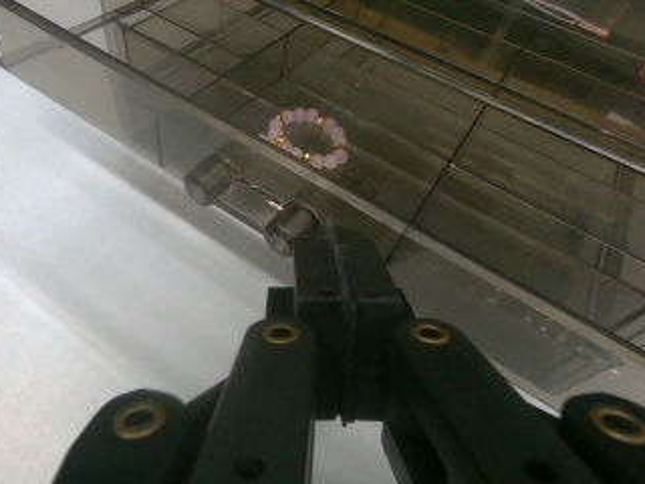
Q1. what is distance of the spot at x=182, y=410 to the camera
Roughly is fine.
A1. 6 cm

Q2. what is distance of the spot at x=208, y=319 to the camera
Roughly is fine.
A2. 18 cm

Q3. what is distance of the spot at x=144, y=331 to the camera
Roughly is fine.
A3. 17 cm

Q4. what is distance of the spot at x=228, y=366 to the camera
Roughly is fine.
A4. 17 cm

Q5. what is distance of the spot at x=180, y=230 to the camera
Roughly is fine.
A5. 20 cm

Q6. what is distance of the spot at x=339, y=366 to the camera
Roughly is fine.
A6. 8 cm

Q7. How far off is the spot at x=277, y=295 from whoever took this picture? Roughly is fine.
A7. 9 cm

